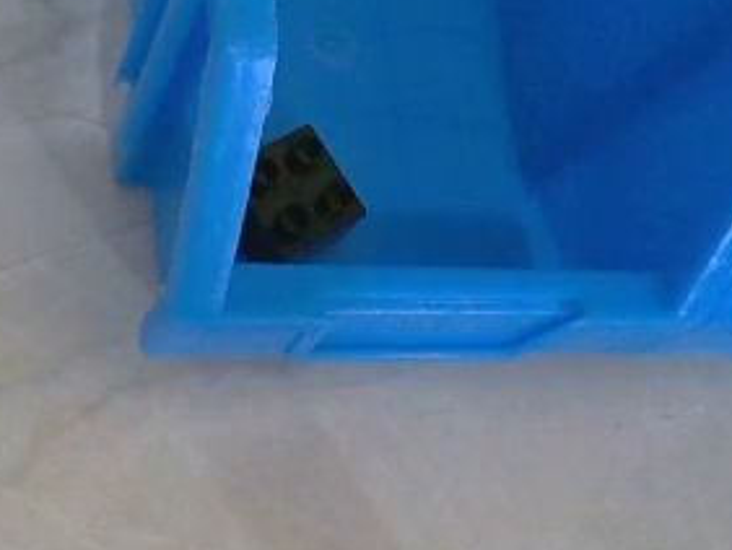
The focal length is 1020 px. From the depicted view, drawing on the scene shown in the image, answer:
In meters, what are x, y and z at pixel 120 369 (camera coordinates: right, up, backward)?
(-0.068, -0.026, -0.279)

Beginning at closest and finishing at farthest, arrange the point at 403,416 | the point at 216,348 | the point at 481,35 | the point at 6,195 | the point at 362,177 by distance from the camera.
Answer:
the point at 216,348 < the point at 6,195 < the point at 403,416 < the point at 362,177 < the point at 481,35

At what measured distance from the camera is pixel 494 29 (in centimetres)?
37.4

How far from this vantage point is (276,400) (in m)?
0.295

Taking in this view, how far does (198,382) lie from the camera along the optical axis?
0.287m

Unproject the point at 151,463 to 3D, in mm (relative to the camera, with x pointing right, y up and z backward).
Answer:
(-59, -52, -273)

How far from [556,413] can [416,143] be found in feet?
0.321

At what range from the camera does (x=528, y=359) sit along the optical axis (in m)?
0.337

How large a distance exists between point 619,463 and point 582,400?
0.023 meters

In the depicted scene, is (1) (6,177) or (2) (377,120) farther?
(2) (377,120)

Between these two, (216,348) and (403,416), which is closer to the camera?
(216,348)

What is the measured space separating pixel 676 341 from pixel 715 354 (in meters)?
0.062

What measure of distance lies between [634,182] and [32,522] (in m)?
0.194

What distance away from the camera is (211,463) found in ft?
0.918

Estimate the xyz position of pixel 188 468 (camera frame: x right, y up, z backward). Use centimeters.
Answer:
(-4.9, -5.4, -27.6)

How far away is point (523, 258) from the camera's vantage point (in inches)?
13.53

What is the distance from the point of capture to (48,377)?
0.883 feet

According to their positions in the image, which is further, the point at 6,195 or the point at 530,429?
the point at 530,429

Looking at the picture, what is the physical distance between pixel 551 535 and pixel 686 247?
95 mm

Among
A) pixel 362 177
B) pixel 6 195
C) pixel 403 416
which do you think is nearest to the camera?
pixel 6 195

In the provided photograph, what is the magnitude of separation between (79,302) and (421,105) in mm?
136

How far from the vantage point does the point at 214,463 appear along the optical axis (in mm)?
280

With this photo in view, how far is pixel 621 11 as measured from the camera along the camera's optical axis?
318 millimetres
